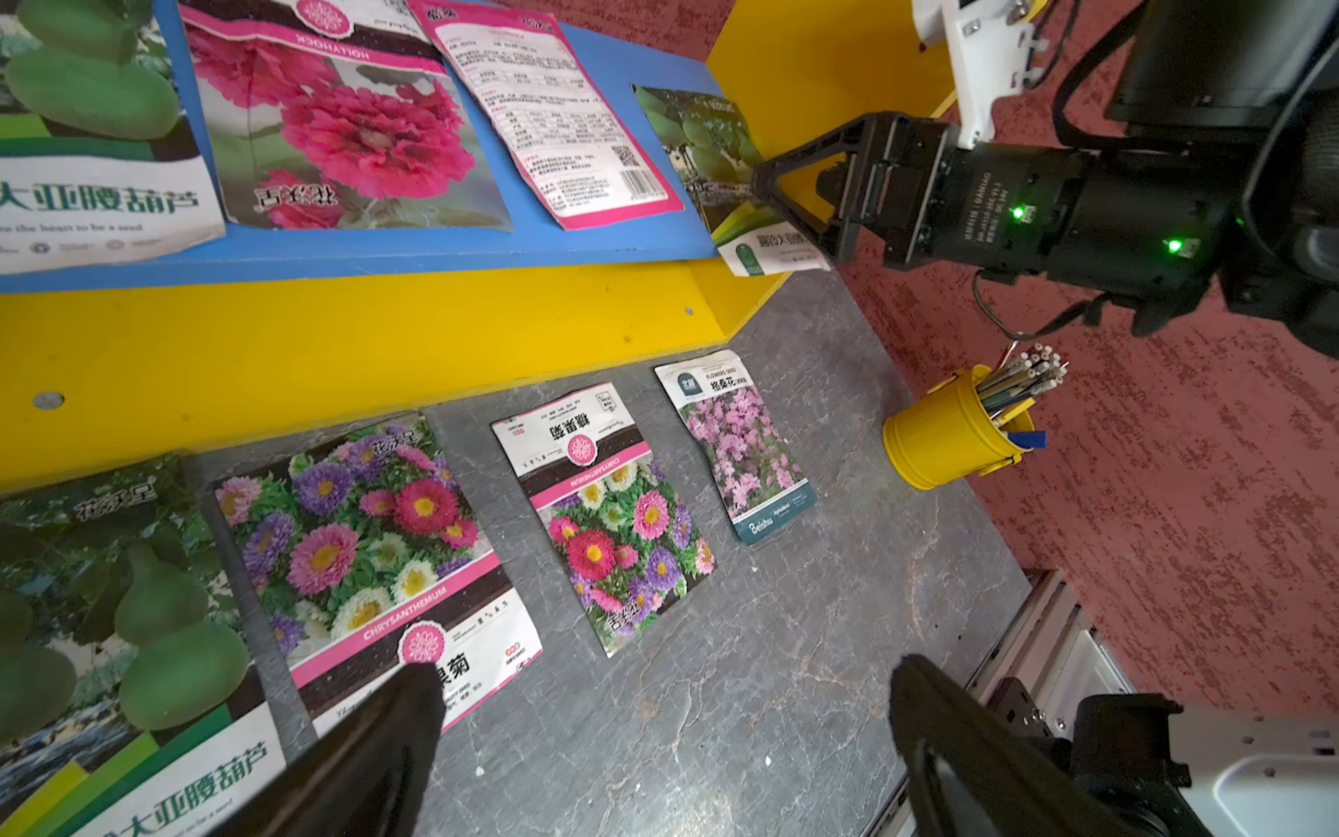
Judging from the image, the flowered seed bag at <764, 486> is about 0.168 metres long.
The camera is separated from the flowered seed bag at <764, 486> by 0.432 metres.
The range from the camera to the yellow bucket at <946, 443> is 0.503 metres.
